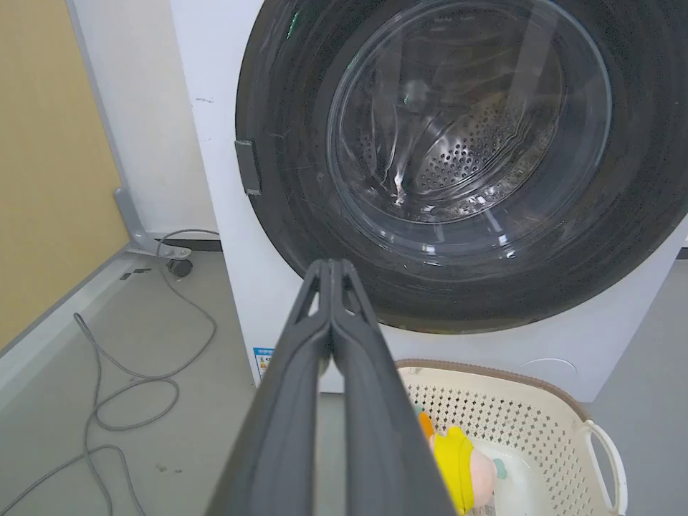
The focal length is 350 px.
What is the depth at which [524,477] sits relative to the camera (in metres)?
0.548

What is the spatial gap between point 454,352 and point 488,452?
17.9 cm

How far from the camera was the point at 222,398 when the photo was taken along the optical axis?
0.704 meters

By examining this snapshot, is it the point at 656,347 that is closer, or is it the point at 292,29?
the point at 292,29

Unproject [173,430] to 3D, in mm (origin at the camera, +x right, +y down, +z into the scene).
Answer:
(-317, 322, 649)

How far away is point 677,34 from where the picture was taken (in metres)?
0.293

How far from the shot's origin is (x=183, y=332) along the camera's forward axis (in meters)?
0.865

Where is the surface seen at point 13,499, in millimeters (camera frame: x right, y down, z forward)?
(-548, 401, 546)

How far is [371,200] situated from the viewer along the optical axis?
1.582 ft

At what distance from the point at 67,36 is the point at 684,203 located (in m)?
1.195

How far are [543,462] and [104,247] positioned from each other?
1.145 metres

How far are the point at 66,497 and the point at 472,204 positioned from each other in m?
0.789

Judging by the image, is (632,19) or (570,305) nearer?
(632,19)

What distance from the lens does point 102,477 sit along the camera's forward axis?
57.9 cm

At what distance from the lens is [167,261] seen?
1.142 metres

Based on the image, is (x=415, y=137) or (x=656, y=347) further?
(x=656, y=347)

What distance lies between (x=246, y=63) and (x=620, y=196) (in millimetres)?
426

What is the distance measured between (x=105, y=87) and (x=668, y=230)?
1198mm

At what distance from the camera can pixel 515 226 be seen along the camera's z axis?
1.532 feet

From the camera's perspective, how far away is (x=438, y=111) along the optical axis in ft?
1.391

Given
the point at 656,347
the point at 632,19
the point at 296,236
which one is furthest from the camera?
the point at 656,347

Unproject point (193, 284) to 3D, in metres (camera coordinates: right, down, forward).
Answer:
(-0.446, 0.079, 1.036)

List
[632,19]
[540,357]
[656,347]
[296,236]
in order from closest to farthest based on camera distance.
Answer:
1. [632,19]
2. [296,236]
3. [540,357]
4. [656,347]
